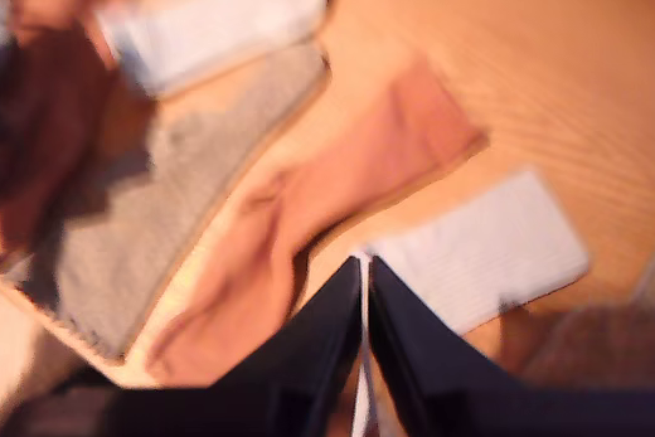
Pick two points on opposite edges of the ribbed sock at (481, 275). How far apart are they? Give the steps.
Real size ≈ 6.7 cm
Edges: (450, 211), (499, 312)
Size in the image = √((499 − 450)² + (312 − 211)²) = 112 px
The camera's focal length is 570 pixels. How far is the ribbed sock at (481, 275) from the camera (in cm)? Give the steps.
Depth = focal length × real size ÷ size in the image = 570 × 6.7 ÷ 112 = 34.1 cm
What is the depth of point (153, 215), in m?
0.369
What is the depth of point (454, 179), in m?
0.375
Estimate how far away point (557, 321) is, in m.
0.344
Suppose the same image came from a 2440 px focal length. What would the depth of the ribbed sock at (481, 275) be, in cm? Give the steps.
Depth = focal length × real size ÷ size in the image = 2440 × 6.7 ÷ 112 = 146.0 cm
